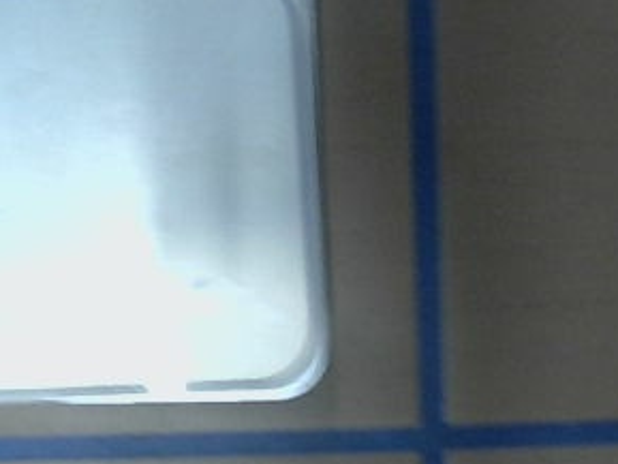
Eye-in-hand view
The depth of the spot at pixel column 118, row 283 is 375 millimetres.
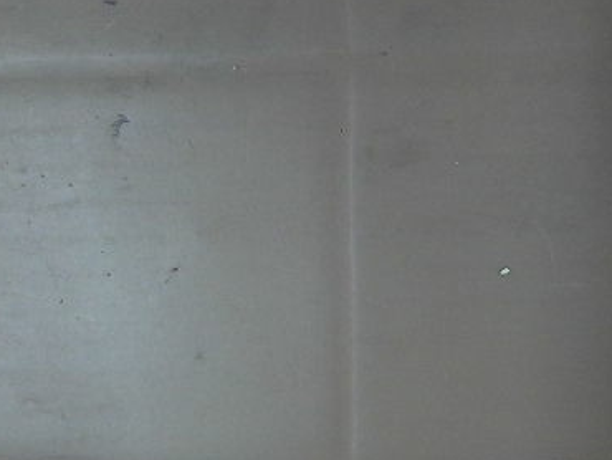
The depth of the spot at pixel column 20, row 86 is 399 millimetres.
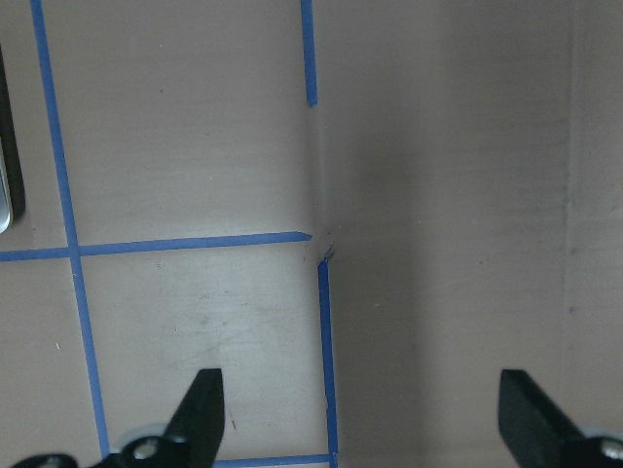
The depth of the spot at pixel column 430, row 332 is 452 millimetres.
